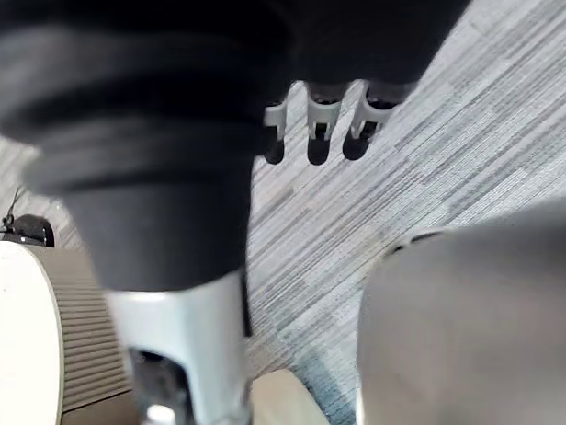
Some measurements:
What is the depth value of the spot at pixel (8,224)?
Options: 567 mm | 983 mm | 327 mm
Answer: 983 mm
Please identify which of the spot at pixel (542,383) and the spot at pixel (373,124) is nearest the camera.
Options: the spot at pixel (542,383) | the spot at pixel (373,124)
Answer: the spot at pixel (542,383)
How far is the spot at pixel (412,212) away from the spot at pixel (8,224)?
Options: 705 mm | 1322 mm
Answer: 1322 mm
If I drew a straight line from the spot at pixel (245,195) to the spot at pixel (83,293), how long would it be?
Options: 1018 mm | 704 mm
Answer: 704 mm
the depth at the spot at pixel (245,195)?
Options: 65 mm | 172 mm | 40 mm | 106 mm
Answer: 65 mm
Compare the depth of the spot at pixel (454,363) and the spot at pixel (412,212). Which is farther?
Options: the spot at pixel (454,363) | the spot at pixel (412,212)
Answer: the spot at pixel (412,212)
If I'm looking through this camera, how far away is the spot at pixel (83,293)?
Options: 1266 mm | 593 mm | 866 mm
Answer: 593 mm
